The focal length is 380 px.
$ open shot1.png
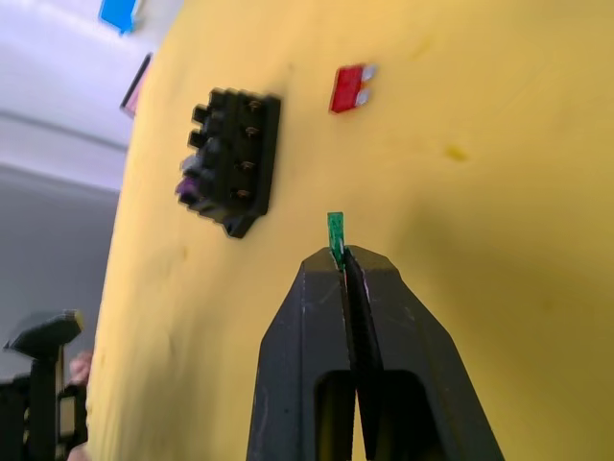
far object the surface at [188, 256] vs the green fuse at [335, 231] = The surface at [188, 256].
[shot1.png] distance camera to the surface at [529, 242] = 8.4 cm.
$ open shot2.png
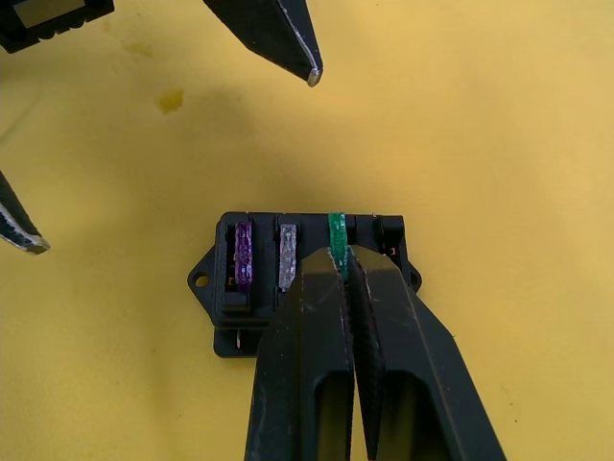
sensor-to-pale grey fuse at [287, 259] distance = 12.4 cm.
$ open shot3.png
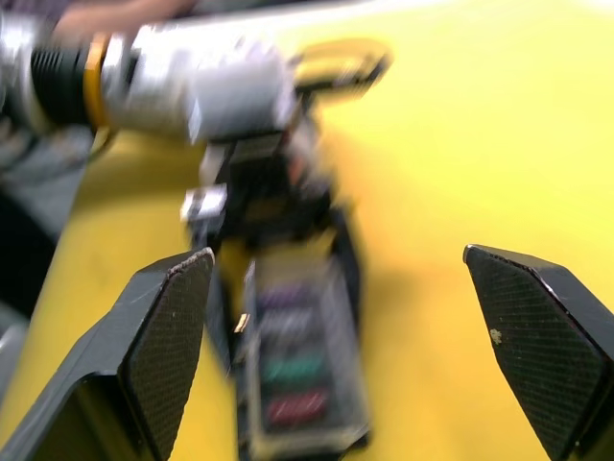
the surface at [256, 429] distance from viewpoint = 13.0 cm.
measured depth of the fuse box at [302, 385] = 13.5 cm.
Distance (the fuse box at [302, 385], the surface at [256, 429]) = 2.2 cm.
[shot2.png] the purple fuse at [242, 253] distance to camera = 12.2 cm.
